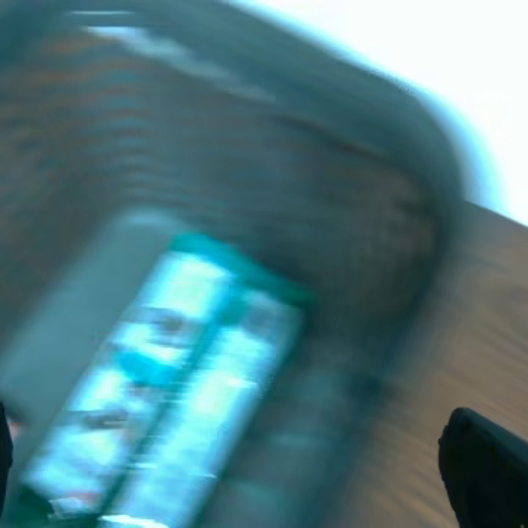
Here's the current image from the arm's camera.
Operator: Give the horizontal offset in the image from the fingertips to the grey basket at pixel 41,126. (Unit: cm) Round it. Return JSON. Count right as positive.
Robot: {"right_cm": -14}
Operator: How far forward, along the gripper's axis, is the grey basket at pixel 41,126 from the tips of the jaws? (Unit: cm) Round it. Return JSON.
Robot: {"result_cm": 28}
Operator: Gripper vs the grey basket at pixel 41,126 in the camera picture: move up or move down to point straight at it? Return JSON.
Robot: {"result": "up"}
